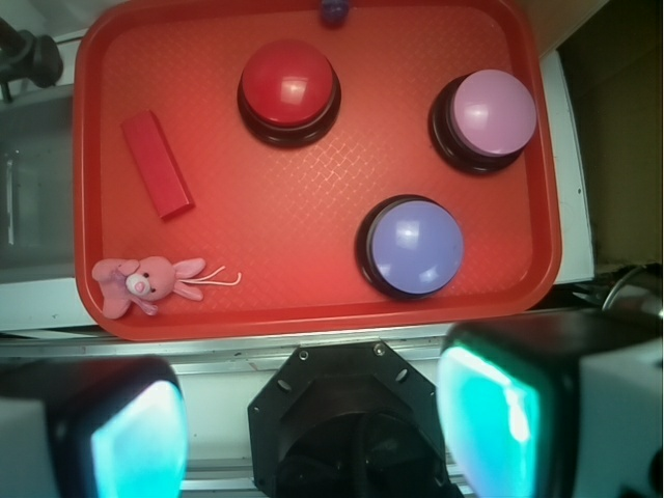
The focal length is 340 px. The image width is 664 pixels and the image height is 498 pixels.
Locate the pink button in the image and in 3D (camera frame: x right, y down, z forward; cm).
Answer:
[488, 117], at (13.8, -10.9, 26.6)

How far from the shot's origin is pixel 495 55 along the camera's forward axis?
0.999 feet

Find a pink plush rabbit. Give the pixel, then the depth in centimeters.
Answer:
[141, 282], 25.5 centimeters

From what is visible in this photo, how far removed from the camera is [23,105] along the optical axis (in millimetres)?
287

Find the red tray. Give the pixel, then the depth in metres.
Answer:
(312, 311), 0.282 metres

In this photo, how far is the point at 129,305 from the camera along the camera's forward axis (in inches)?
10.77

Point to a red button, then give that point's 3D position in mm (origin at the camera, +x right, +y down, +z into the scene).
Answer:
[289, 90], at (-20, -126, 262)

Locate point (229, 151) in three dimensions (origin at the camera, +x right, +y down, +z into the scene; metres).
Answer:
(-0.073, -0.087, 0.290)

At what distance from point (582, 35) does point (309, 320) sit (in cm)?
36.5

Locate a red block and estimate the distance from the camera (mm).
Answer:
[156, 165], 279 mm

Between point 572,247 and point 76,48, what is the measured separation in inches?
19.36

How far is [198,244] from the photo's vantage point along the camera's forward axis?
11.25 inches

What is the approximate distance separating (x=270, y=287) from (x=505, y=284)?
0.205m

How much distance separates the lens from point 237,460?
0.917ft

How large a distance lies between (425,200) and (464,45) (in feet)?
0.528

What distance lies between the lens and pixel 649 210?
24.9 centimetres

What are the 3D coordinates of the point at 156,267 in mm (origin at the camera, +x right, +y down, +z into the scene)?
(-124, 10, 263)

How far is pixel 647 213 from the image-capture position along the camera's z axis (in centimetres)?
25.1

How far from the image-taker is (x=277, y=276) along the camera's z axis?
287mm

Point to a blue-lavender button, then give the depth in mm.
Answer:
[413,247], 255 mm
